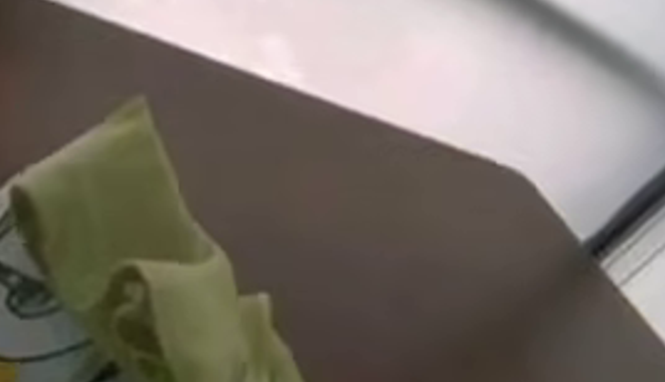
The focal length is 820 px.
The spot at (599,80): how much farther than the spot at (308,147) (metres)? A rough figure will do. Approximately 0.58 metres.
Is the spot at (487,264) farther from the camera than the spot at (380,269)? Yes.
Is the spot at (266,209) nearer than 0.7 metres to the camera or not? Yes.
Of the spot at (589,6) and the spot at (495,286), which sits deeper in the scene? The spot at (589,6).
